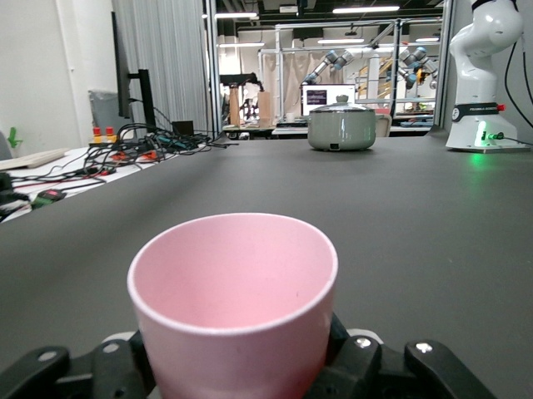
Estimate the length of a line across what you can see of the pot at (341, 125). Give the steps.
Real span ≈ 22.9 cm
Edges: (309, 123), (375, 123)
Apparent span = 375 - 309 = 66 px
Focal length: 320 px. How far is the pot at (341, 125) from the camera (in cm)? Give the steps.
Depth = focal length · real span / apparent span = 320 · 22.9 / 66 = 111.0 cm
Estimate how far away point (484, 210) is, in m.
0.429
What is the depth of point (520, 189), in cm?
53.9
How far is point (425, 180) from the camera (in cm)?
62.3
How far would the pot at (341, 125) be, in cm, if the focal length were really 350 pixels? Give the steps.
Depth = focal length · real span / apparent span = 350 · 22.9 / 66 = 121.4 cm
